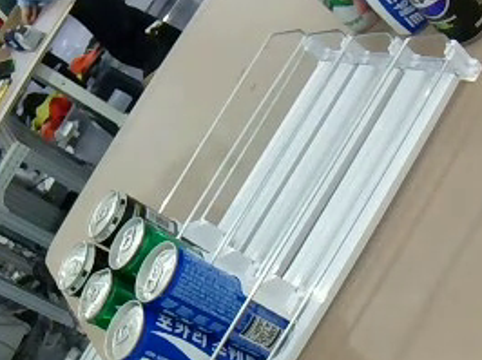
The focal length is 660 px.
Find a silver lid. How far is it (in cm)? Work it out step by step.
Pixel: (158, 272)
Opposite edges: (143, 298), (170, 243)
Apparent size = √((170 − 143)² + (298 − 243)²) = 61 px
Physical size ≈ 4.8 cm
Distance from the camera = focal length × physical size / apparent size = 660 × 4.8 / 61 = 51.9 cm
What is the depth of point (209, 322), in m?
0.522
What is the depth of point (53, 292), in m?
3.106
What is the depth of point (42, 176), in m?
2.967
